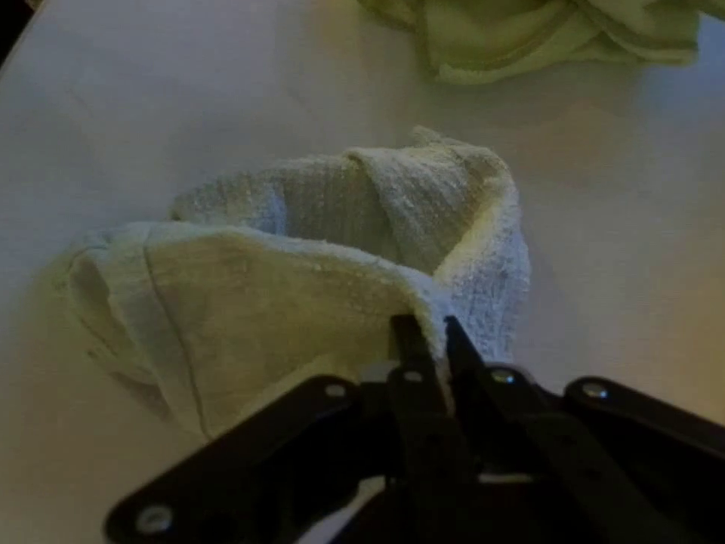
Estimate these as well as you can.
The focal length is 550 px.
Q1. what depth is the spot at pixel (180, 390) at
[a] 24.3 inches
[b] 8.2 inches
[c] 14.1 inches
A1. b

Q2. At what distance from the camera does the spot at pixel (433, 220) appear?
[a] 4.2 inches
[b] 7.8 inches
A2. b

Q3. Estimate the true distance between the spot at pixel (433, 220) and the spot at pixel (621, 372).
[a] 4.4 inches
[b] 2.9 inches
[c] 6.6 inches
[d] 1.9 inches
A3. c

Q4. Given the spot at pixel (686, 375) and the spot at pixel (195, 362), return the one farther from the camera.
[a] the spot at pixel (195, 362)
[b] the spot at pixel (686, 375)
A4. b

